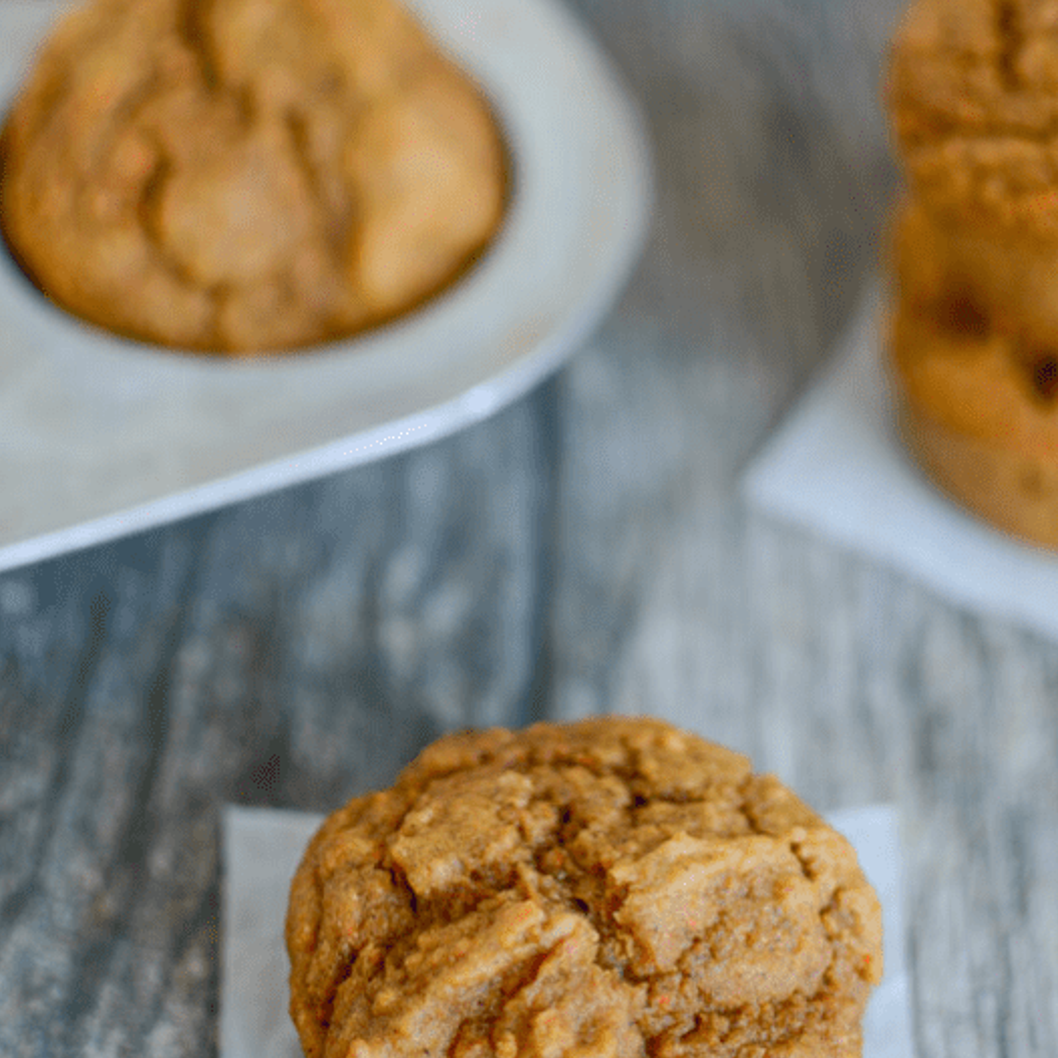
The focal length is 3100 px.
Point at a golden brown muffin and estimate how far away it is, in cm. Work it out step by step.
Location: (582, 998)
Edges: (286, 932), (855, 1054)
Apparent span = √((855 - 286)² + (1054 - 932)²) = 582 px
Real span ≈ 6.8 cm
Depth = focal length × real span / apparent span = 3100 × 6.8 / 582 = 36.2 cm
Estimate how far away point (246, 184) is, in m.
0.430
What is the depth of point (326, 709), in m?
0.429
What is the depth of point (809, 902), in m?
0.369
